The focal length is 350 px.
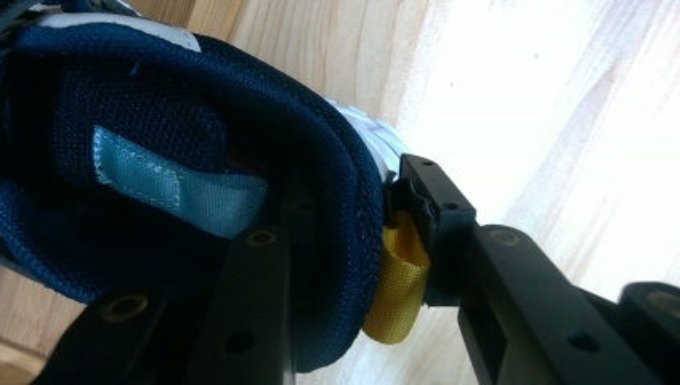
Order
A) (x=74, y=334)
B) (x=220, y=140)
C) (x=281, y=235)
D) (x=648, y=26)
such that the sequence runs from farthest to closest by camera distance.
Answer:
(x=648, y=26) > (x=220, y=140) > (x=281, y=235) > (x=74, y=334)

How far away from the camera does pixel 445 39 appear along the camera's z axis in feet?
0.576

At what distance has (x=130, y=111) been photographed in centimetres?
9.7

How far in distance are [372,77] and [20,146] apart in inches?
5.61

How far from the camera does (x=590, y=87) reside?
0.579 ft

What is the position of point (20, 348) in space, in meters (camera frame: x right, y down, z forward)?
(-0.192, 0.094, 0.208)

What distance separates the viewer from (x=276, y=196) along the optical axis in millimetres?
107

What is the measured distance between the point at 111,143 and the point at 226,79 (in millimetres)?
39

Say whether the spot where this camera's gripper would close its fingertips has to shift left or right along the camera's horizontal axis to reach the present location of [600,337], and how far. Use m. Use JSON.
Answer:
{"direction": "right", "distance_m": 0.034}

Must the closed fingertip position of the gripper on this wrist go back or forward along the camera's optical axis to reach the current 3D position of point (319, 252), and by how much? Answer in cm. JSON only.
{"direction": "back", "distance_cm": 2.2}

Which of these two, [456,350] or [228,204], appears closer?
[228,204]

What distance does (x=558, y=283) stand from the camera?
0.208 ft

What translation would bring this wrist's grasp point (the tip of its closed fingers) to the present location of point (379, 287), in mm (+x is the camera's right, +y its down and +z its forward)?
(5, 29, -20)

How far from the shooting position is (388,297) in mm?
87

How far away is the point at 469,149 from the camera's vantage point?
0.183 m

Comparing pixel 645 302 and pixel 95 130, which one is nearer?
pixel 645 302

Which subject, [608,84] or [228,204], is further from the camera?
[608,84]

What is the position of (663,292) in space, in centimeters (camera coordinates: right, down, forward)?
(5.9, 1.8, 6.3)

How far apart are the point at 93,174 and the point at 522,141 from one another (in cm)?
18.7

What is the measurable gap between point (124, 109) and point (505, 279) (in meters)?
0.104

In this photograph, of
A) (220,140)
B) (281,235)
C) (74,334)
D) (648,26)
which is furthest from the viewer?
(648,26)

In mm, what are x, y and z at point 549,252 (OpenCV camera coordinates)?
(115, 33, 190)

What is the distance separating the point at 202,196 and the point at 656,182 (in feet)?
0.731

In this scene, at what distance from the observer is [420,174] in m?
0.101

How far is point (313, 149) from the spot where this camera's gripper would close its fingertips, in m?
0.019

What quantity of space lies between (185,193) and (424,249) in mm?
70

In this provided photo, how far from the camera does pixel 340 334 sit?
8.1cm
